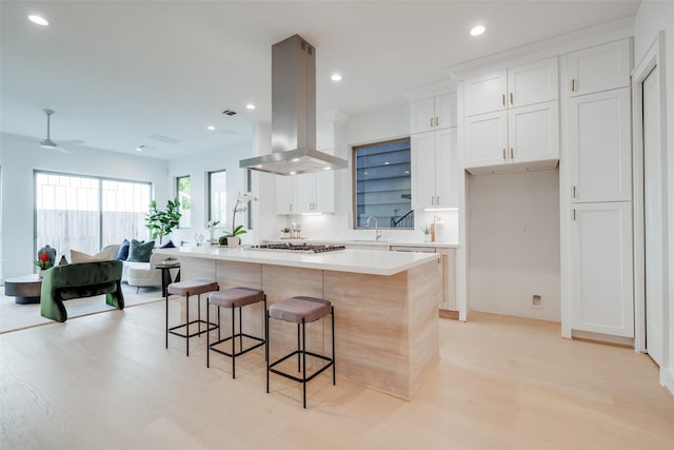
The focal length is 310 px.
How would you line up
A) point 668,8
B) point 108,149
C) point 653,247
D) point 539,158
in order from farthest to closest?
point 108,149, point 539,158, point 653,247, point 668,8

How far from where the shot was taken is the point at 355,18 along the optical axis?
8.99 feet

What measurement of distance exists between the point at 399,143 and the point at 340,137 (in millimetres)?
964

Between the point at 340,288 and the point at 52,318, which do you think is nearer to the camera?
the point at 340,288

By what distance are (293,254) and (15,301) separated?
16.5 feet

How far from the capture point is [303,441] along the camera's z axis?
1.69 meters

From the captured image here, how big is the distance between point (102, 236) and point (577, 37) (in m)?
9.13

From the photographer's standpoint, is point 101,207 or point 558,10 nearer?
point 558,10

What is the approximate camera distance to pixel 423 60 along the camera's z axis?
347 centimetres

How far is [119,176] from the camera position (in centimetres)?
752

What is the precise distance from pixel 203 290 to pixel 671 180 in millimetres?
3722

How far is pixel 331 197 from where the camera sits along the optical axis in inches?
197

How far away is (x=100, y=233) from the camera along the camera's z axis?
23.8ft

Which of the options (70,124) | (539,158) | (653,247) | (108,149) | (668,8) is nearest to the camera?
(668,8)

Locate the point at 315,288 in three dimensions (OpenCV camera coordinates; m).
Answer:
(-0.17, 0.50, 2.48)

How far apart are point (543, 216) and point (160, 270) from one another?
5827 millimetres

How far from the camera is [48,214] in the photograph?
21.4ft

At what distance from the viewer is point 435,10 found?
264 centimetres

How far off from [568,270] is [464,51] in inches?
97.4

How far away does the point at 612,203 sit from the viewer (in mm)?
2896

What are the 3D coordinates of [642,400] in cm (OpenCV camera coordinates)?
(200, 115, 204)

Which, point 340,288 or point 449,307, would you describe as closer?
point 340,288

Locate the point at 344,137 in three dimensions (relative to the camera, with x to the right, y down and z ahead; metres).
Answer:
(0.13, -1.45, 5.20)
